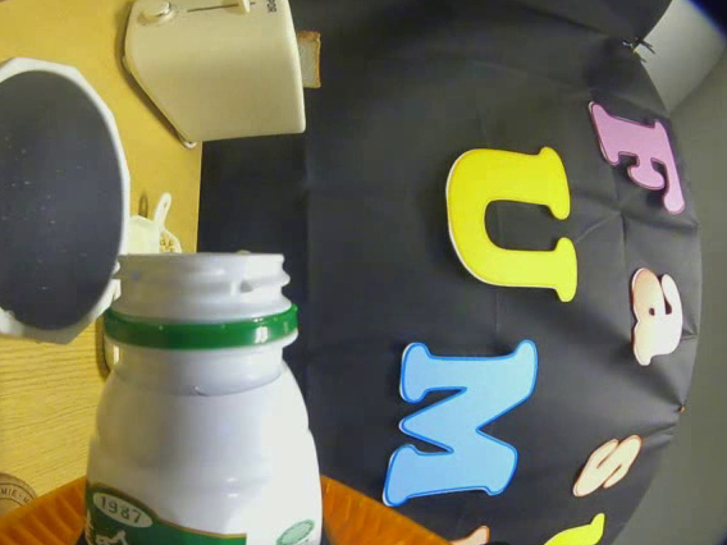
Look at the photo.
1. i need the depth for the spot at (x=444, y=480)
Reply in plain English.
That's 26.8 in.
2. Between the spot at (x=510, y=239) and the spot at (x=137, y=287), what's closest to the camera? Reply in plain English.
The spot at (x=137, y=287) is the nearer one.
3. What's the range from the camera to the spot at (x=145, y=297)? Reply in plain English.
Looks like 2.7 in.
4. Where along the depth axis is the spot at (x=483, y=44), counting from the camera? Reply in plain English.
Approximately 31.4 in.
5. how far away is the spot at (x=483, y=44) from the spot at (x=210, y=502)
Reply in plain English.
approx 40.6 in
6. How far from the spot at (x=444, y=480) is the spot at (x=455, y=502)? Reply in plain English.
My estimate is 2.7 in.
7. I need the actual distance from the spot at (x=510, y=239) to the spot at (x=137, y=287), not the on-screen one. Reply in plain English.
Approximately 29.5 in.
